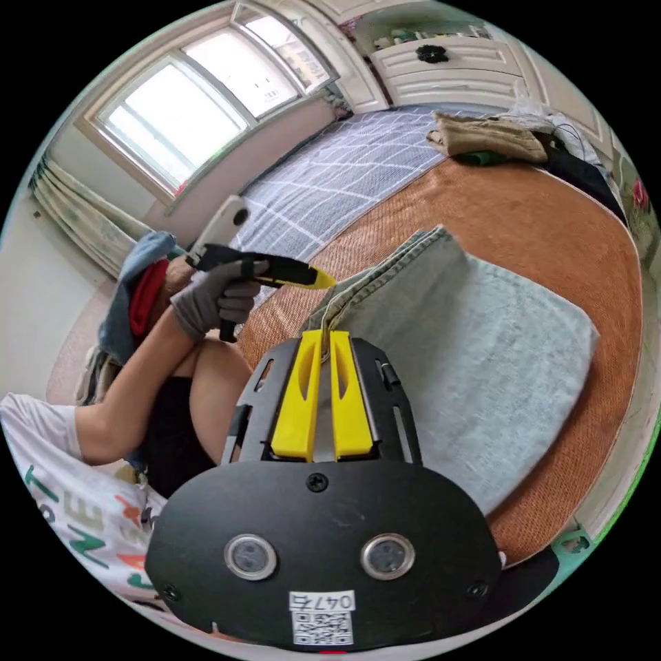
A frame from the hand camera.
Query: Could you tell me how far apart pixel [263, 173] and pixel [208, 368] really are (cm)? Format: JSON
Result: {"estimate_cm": 156.9}
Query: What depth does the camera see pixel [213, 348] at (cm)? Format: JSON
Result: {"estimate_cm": 22.9}
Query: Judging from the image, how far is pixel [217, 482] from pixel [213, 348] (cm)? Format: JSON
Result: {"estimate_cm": 22.8}
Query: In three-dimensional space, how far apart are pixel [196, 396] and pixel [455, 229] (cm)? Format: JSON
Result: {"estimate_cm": 43.3}
